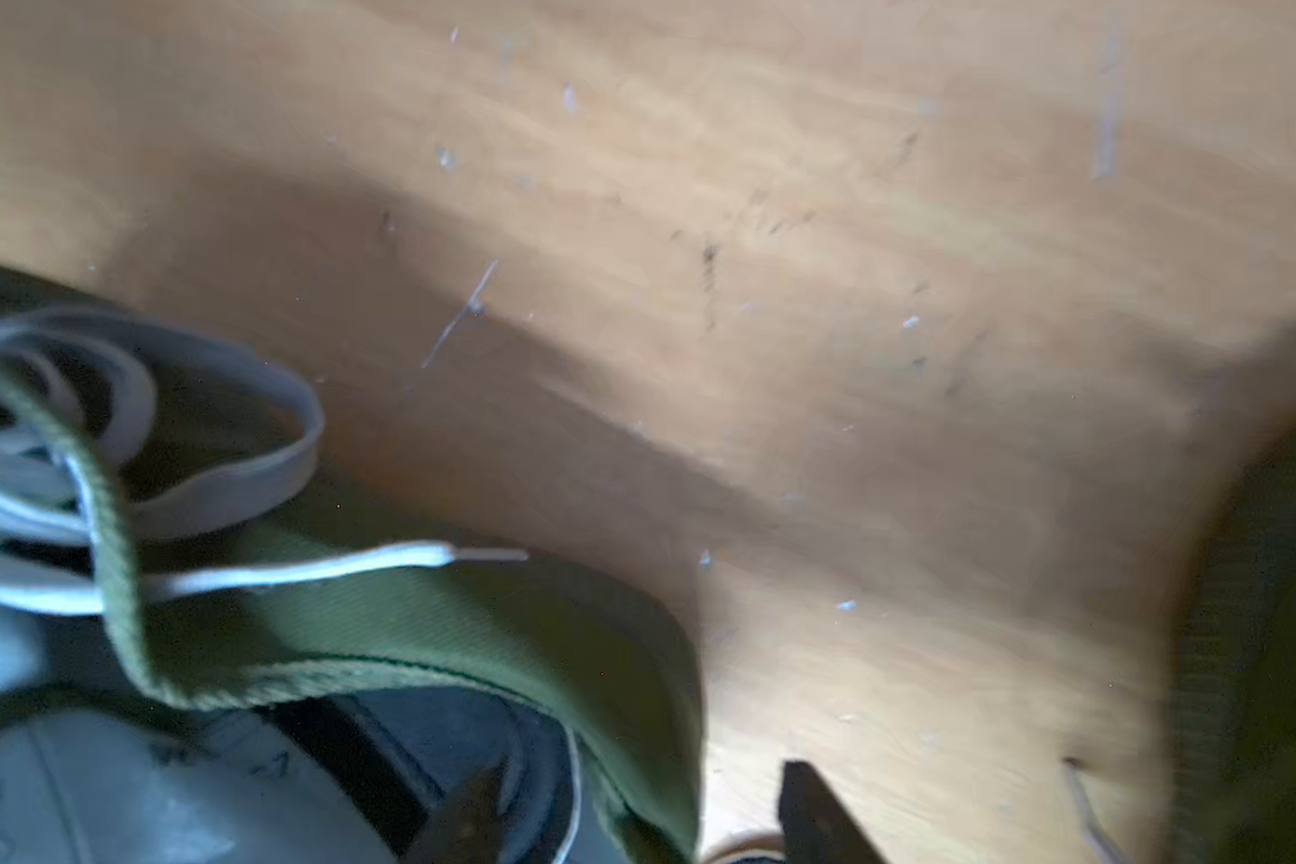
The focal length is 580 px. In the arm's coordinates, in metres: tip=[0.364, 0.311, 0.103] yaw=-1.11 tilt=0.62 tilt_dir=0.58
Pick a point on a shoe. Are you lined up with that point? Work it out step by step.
Shoe: at (64, 527)
Spot straight below the gripper: (647, 682)
Offset right in the image ≈ -0.097 m
Offset up in the image ≈ 0.040 m
Image right, in the arm's axes = (cos(yaw), sin(yaw)) = (cos(-1.11), sin(-1.11)) = (0.445, -0.896)
Image up, in the arm's axes = (-sin(yaw), cos(yaw)) = (0.896, 0.445)
Move = offset right × image right + offset up × image up = -0.097 × (0.445, -0.896) + 0.040 × (0.896, 0.445) = (-0.007, 0.105) m
Goal = tip + move = (0.364, 0.311) + (-0.007, 0.105) = (0.357, 0.416) m
Distance to move = √((-0.007)² + 0.105²) = 0.105 m
Lined up (within 0.02 m)? 0.105 ≥ 0.02, so no
